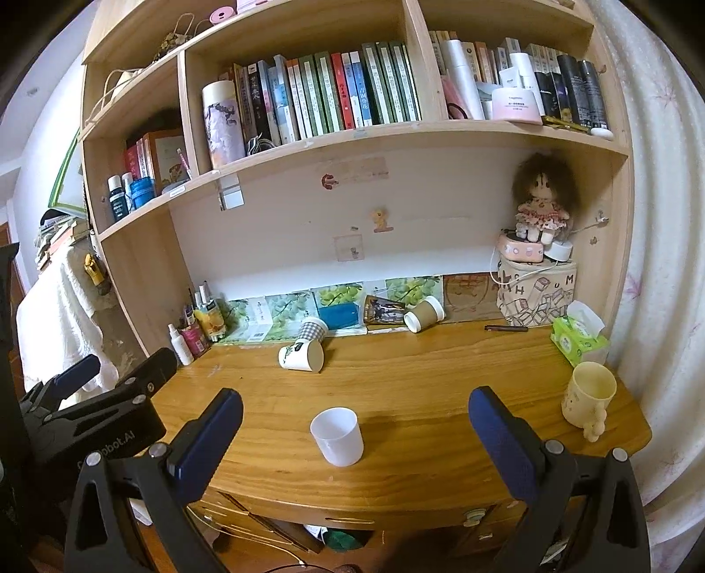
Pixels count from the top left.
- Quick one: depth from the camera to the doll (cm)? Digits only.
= 49.0
